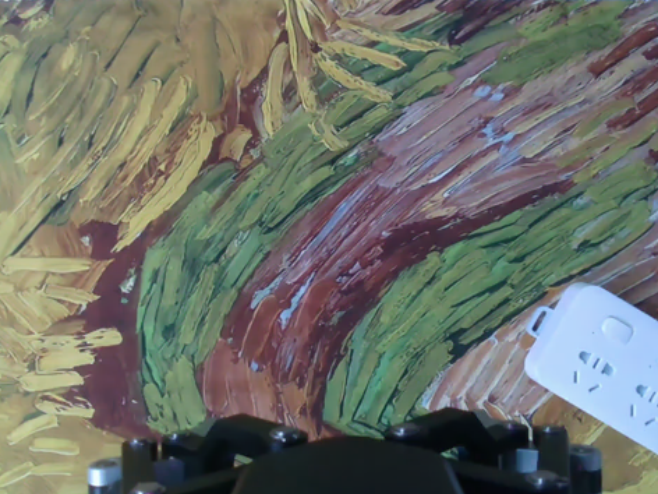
Distance of the surface at (512, 408) from the lens? Tell me briefly.
0.416 metres, roughly.
What's the as-the-crow-flies distance from the surface at (360, 109) to the surface at (512, 408)? Tell me briefly.
roughly 0.222 metres
What's the distance to the surface at (239, 193) from the camera position? Tell me briefly.
Close to 0.417 metres.
Depth estimate for the surface at (155, 124), please. Tell me briefly.
About 0.418 metres from the camera.
Compute the norm of the vector from the surface at (70, 131) to the surface at (66, 348). Tell me briefly.
Roughly 0.141 metres in a straight line.
Depth to the surface at (657, 450), please. Tell me briefly.
The surface at (657, 450) sits about 0.386 metres away.
